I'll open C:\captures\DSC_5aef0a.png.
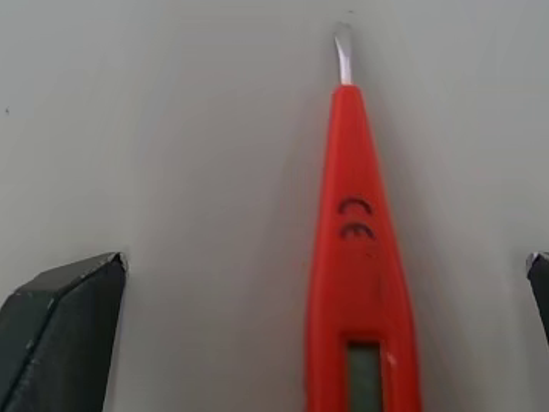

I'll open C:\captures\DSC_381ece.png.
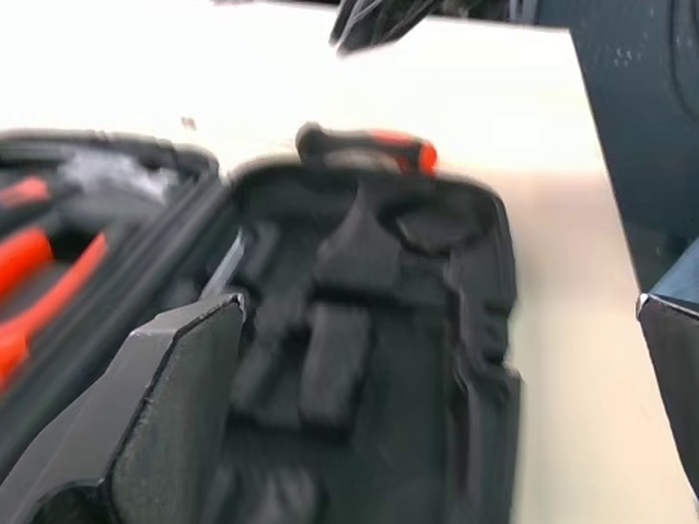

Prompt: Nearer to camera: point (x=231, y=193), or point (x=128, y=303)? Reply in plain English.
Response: Of point (x=128, y=303) and point (x=231, y=193), the one nearer the lens is point (x=128, y=303).

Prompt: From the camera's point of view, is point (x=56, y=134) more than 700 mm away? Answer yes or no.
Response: No.

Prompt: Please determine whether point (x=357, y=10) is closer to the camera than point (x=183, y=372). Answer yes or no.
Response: No.

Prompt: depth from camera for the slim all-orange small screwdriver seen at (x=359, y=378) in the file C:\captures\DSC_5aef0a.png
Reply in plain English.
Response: The camera is separated from the slim all-orange small screwdriver seen at (x=359, y=378) in the file C:\captures\DSC_5aef0a.png by 89 mm.

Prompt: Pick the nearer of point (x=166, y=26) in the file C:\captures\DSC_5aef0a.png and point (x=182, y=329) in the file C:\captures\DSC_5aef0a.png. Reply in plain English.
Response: Out of point (x=166, y=26) in the file C:\captures\DSC_5aef0a.png and point (x=182, y=329) in the file C:\captures\DSC_5aef0a.png, closest to the camera is point (x=182, y=329) in the file C:\captures\DSC_5aef0a.png.

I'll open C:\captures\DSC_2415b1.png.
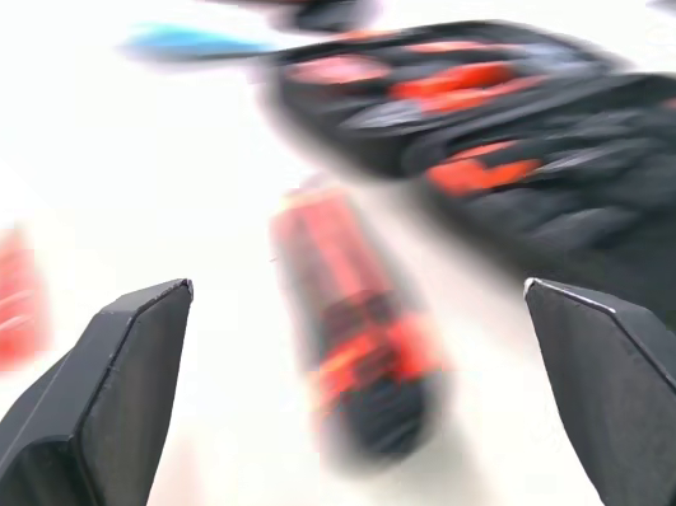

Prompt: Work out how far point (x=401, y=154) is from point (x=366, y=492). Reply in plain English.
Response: The straight-line distance between point (x=401, y=154) and point (x=366, y=492) is 171 mm.

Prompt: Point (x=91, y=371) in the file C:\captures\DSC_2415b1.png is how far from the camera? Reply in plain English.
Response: Relative to the camera, point (x=91, y=371) in the file C:\captures\DSC_2415b1.png sits at a depth of 64 mm.

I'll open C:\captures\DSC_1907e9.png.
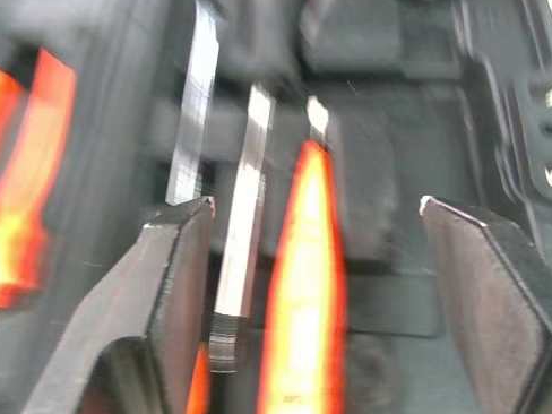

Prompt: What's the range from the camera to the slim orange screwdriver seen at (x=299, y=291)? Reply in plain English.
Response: Measured from the camera, the slim orange screwdriver seen at (x=299, y=291) is 123 mm away.

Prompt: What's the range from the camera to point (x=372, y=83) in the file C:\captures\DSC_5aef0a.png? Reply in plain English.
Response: Point (x=372, y=83) in the file C:\captures\DSC_5aef0a.png has a depth from the camera of 127 mm.

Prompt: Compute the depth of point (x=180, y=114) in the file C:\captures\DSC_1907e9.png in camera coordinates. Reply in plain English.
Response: The image puts point (x=180, y=114) in the file C:\captures\DSC_1907e9.png at a depth of 159 mm.

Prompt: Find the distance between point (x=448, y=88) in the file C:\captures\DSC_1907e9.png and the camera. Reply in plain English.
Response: Point (x=448, y=88) in the file C:\captures\DSC_1907e9.png lies at roughly 162 mm from the camera.

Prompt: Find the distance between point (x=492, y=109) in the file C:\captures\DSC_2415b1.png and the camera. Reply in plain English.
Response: The distance from the camera to point (x=492, y=109) in the file C:\captures\DSC_2415b1.png comes out to 290 mm.

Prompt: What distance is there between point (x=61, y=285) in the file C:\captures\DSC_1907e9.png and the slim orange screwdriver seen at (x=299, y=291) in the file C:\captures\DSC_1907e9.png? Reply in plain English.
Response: Point (x=61, y=285) in the file C:\captures\DSC_1907e9.png and the slim orange screwdriver seen at (x=299, y=291) in the file C:\captures\DSC_1907e9.png sit about 70 mm from each other.

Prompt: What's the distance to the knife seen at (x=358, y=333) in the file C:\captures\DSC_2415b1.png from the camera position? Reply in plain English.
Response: Relative to the camera, the knife seen at (x=358, y=333) in the file C:\captures\DSC_2415b1.png sits at a depth of 163 mm.

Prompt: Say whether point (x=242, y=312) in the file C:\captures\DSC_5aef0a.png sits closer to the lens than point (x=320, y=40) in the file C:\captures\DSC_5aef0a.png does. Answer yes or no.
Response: Yes.

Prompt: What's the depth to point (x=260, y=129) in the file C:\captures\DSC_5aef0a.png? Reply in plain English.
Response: In camera coordinates, point (x=260, y=129) in the file C:\captures\DSC_5aef0a.png has a depth of 121 mm.

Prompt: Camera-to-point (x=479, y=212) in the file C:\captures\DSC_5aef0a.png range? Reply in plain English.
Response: The range from the camera to point (x=479, y=212) in the file C:\captures\DSC_5aef0a.png is 115 mm.

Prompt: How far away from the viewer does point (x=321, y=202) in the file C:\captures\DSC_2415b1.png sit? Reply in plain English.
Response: The range from the camera to point (x=321, y=202) in the file C:\captures\DSC_2415b1.png is 229 mm.

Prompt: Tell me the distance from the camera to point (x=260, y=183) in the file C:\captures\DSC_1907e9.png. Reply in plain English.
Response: Looking through the camera, point (x=260, y=183) in the file C:\captures\DSC_1907e9.png is about 146 mm away.

